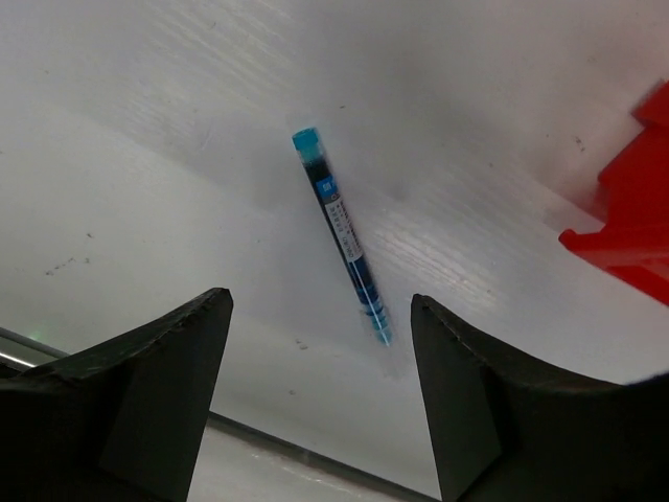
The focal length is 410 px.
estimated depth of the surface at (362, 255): 19 centimetres
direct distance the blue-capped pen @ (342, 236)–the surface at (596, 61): 12 centimetres
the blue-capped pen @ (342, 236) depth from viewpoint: 18 centimetres
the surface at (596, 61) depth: 15 centimetres
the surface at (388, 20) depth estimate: 14 centimetres
